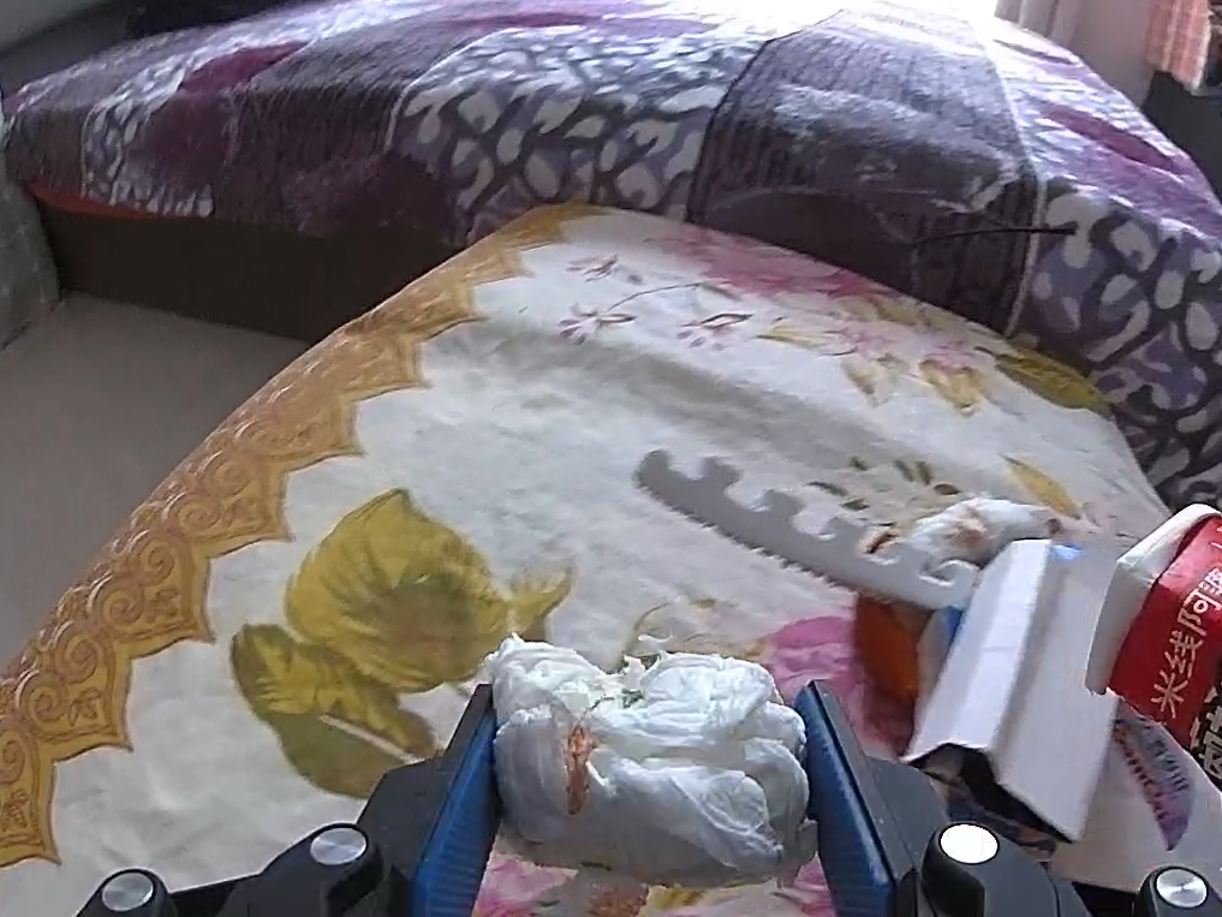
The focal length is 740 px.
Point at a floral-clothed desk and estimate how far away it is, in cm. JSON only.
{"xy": [380, 593], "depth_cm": 29.8}
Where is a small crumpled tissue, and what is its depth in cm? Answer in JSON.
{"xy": [970, 525], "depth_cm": 30.9}
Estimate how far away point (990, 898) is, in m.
0.065
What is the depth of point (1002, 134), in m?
0.541
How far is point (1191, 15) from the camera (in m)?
1.241
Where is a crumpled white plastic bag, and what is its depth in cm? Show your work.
Pixel: (657, 760)
Endpoints: (494, 757), (806, 777)
Apparent span = sqrt((806 - 494)**2 + (777 - 757)**2) = 313 px
Real span ~ 4.3 cm
Distance = focal length * real span / apparent span = 740 * 4.3 / 313 = 10.2 cm
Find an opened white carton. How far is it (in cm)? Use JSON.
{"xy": [1018, 677], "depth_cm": 21.9}
